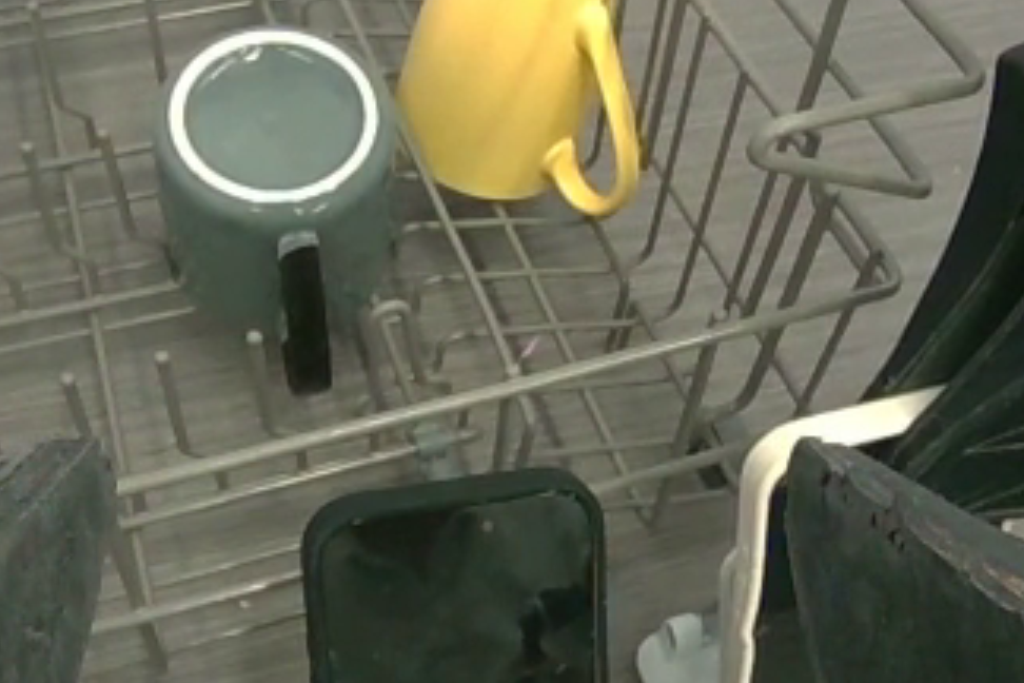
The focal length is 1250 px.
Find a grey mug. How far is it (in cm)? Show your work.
Location: (276, 128)
Endpoints: (274, 30), (274, 343)
Apparent span = 343 − 30 = 313 px
Real span ≈ 11.4 cm
Distance = focal length × real span ÷ apparent span = 1250 × 11.4 ÷ 313 = 45.5 cm
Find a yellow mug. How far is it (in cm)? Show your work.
Location: (510, 49)
Endpoints: (409, 55), (617, 55)
Apparent span = 617 − 409 = 208 px
Real span ≈ 8.5 cm
Distance = focal length × real span ÷ apparent span = 1250 × 8.5 ÷ 208 = 51.1 cm
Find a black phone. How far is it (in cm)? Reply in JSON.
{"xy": [453, 592], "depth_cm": 30.1}
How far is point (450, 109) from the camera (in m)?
0.494
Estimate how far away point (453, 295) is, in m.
0.542
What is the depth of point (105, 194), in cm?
55.7
